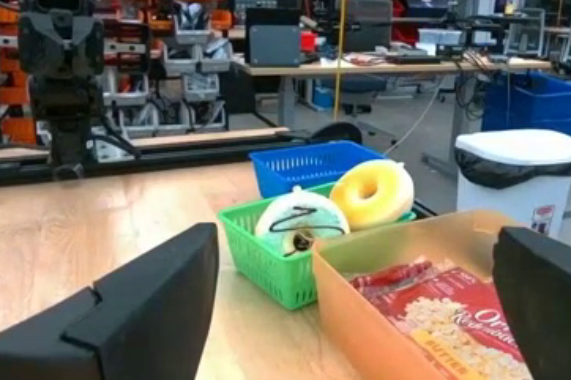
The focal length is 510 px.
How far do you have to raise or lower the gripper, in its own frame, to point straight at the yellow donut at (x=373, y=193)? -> Move 14.7 cm down.
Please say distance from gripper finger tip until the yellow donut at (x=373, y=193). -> Close to 37.9 cm.
